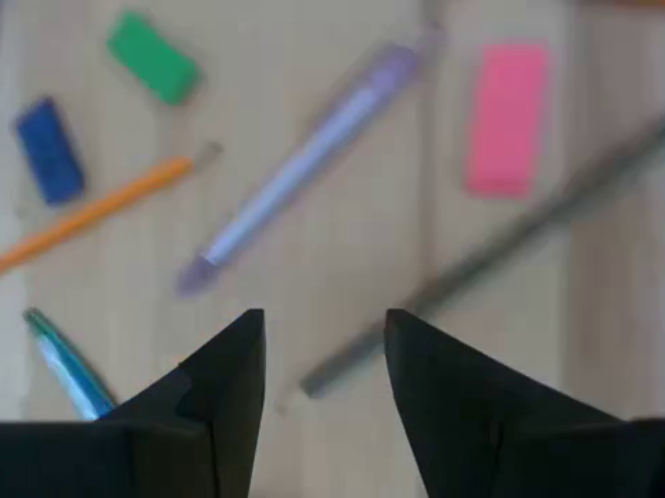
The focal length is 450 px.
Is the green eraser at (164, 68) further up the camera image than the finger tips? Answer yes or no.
yes
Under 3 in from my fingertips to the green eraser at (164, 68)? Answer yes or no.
no
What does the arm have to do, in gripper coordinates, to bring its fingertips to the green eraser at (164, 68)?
left: 2.4 in; up: 2.5 in; forward: 4.1 in
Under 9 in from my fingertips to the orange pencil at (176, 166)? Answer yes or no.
yes
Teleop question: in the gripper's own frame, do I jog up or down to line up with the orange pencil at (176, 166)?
up
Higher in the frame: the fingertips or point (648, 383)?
the fingertips
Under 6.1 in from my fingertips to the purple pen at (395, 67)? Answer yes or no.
yes
